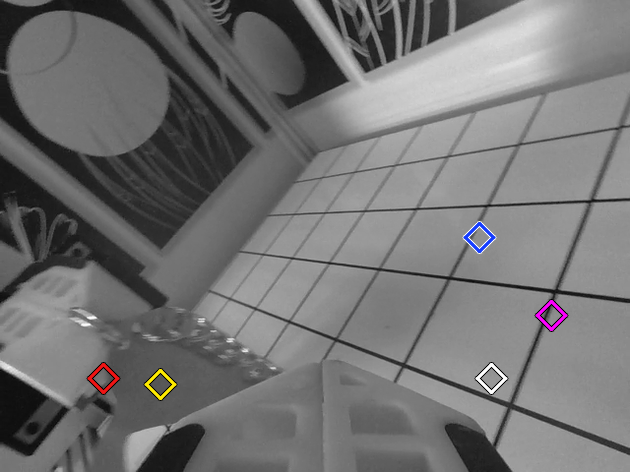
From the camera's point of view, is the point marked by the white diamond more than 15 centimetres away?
yes
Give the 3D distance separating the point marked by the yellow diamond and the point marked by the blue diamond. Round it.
34 centimetres
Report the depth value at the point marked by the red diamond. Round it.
16 centimetres
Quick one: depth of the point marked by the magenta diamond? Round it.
30 centimetres
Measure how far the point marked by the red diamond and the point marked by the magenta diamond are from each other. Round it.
30 centimetres
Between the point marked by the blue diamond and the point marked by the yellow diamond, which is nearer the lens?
the point marked by the yellow diamond
